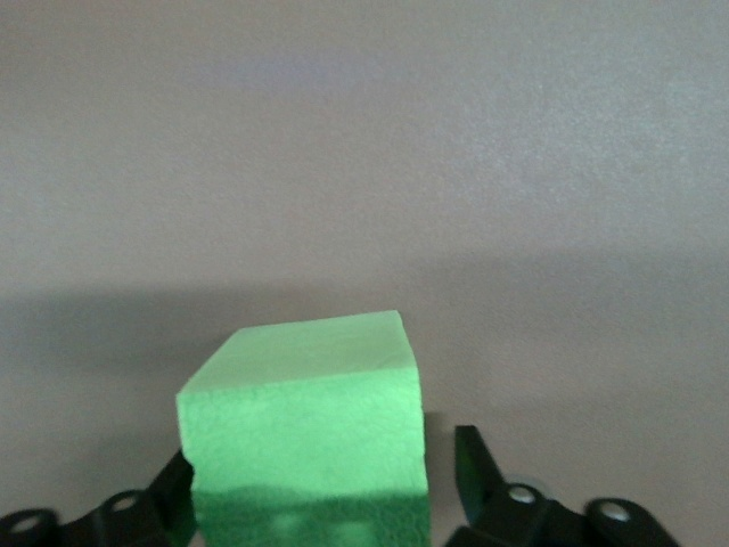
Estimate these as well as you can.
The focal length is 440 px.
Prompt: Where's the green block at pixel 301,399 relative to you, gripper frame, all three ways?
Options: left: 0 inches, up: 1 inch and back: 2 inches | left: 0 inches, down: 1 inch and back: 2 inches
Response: left: 0 inches, up: 1 inch and back: 2 inches

